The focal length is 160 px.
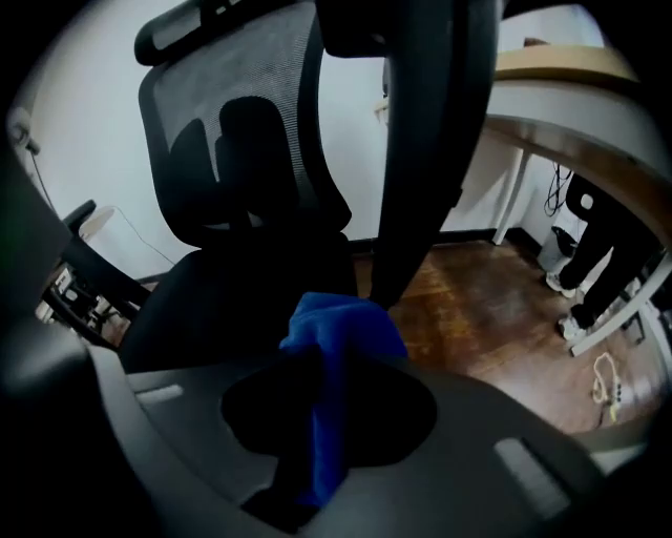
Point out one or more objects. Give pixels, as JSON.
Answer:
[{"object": "cloth", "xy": [338, 337]}, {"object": "seat", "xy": [232, 289]}, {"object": "mesh backrest", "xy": [243, 125]}]

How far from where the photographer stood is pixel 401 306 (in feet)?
1.772
